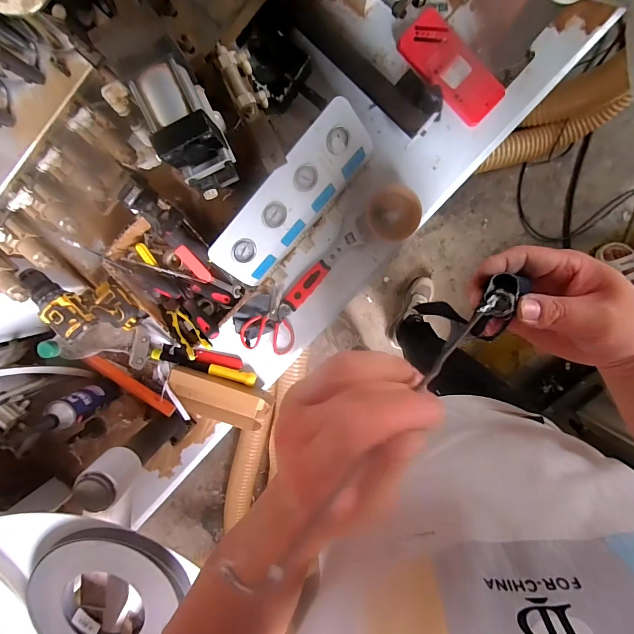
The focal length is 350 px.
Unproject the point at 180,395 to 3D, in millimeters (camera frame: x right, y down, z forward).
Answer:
(-327, 188, 843)

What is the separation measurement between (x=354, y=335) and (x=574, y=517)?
1.104 metres

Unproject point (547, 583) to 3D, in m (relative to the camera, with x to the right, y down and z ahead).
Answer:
(0.125, 0.145, 0.192)

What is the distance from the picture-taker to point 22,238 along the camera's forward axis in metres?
0.540

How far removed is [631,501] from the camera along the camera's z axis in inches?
8.97

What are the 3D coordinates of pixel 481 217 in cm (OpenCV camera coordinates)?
(60.0, -36.3, 128.3)

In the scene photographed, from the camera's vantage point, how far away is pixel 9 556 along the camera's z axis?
570mm

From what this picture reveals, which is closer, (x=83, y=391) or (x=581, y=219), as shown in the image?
(x=83, y=391)

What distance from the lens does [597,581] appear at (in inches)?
7.32

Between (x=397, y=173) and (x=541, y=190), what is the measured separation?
792mm

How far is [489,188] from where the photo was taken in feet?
4.183

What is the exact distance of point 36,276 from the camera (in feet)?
2.003

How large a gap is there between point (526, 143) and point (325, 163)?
0.892m

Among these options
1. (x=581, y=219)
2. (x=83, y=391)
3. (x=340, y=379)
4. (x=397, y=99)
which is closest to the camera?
(x=340, y=379)

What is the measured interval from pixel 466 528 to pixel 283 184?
57.2cm

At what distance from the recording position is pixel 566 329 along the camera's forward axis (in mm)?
258

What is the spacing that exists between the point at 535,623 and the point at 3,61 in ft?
2.346

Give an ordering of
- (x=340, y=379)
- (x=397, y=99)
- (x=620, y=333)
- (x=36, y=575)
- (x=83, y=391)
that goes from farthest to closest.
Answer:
(x=83, y=391) → (x=397, y=99) → (x=36, y=575) → (x=620, y=333) → (x=340, y=379)

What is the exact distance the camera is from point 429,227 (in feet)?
4.257

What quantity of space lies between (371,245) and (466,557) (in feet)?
2.124

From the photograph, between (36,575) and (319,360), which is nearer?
(36,575)

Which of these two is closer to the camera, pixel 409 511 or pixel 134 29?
pixel 409 511

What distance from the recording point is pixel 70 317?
23.85 inches
